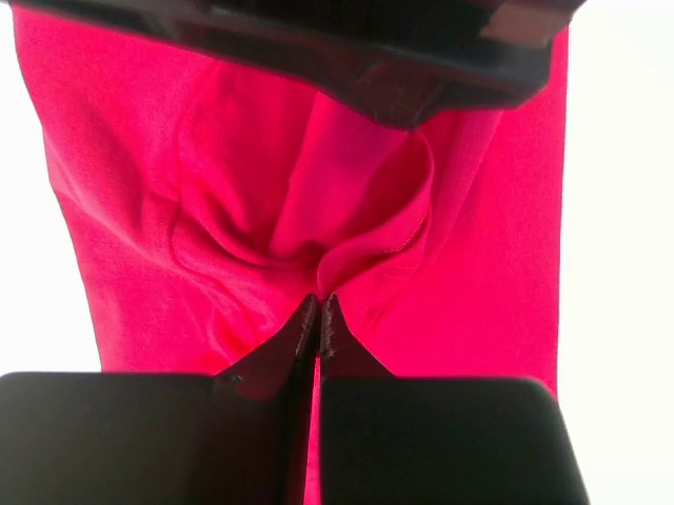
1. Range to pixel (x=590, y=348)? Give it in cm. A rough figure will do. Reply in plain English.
Relative to the camera, pixel (x=590, y=348) sits at a depth of 18 cm.
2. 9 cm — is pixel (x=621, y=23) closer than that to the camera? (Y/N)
N
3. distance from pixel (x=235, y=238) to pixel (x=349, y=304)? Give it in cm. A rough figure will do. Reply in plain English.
The real-world distance between pixel (x=235, y=238) and pixel (x=349, y=304) is approximately 5 cm.
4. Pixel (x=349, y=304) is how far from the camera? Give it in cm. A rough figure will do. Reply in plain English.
The camera depth at pixel (x=349, y=304) is 16 cm.
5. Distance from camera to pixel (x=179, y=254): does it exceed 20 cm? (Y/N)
N
